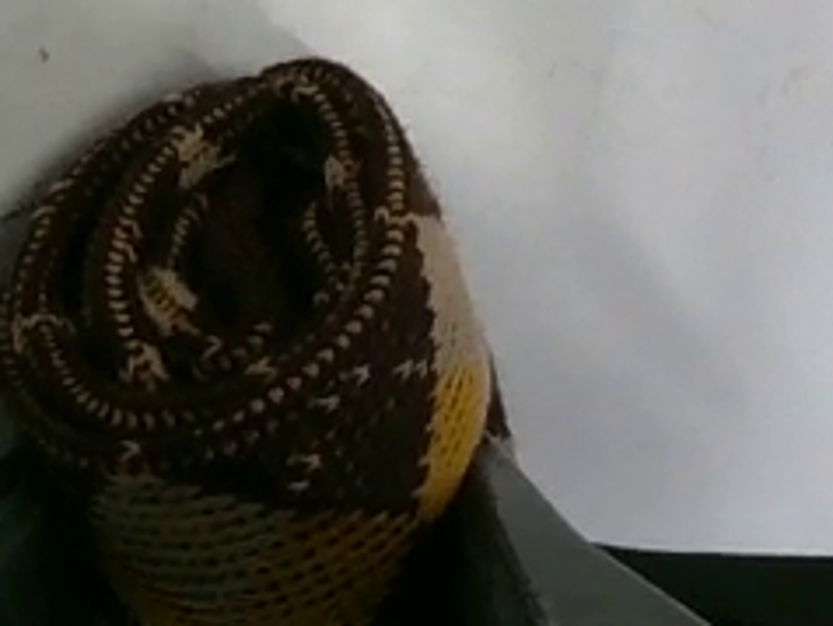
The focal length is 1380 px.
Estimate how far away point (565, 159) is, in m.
0.234
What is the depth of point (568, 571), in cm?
10.0
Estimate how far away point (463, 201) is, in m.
0.213
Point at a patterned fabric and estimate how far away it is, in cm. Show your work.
Position in the image: (239, 344)
Edge pixels: (64, 489), (486, 348)
Apparent size = sqrt((486 - 64)**2 + (489 - 348)**2) = 445 px
Real size ~ 4.0 cm
Depth = focal length * real size / apparent size = 1380 * 4.0 / 445 = 12.4 cm
